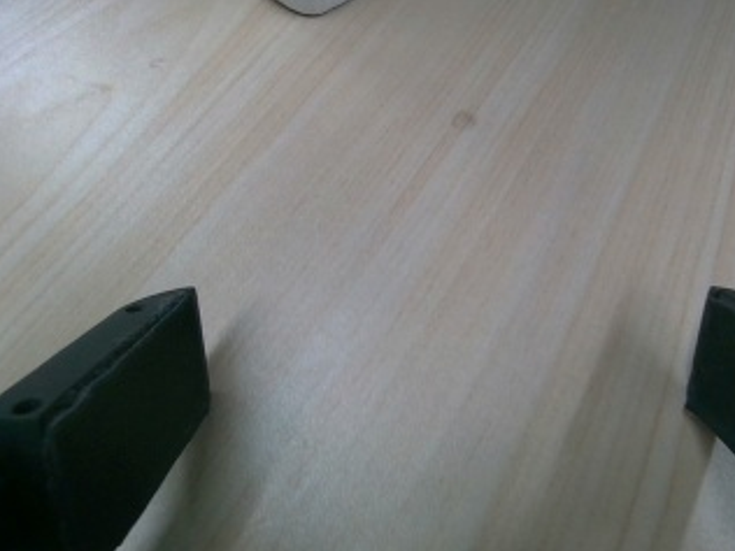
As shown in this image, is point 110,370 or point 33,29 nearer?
point 110,370

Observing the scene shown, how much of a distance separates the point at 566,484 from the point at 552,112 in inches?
3.52

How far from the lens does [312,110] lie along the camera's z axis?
131mm

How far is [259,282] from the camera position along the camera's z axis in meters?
0.109

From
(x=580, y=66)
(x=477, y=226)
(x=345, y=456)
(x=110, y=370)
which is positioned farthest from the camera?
(x=580, y=66)

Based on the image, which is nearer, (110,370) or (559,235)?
(110,370)

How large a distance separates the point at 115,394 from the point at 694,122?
5.55 inches

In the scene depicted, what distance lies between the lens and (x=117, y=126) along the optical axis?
131mm

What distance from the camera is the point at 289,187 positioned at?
0.392ft

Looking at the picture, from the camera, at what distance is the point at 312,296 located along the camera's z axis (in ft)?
0.349

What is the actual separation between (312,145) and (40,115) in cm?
7.1

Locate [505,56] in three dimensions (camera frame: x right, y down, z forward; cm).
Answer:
(3.8, -6.1, 13.7)

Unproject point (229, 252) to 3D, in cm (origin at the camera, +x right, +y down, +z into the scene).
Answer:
(-3.0, -0.5, 11.2)

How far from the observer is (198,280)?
0.110m

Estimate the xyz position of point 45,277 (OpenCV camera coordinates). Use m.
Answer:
(-0.069, 0.000, 0.112)

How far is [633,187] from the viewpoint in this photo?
0.379 ft

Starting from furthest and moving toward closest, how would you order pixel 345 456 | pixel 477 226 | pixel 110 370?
1. pixel 477 226
2. pixel 345 456
3. pixel 110 370

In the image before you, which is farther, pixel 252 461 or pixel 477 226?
pixel 477 226

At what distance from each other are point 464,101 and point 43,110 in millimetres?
109

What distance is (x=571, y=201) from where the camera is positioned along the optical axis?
11.4 cm

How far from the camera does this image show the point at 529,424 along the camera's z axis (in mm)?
92

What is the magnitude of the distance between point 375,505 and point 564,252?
0.213 ft

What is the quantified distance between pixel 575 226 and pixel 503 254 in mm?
19
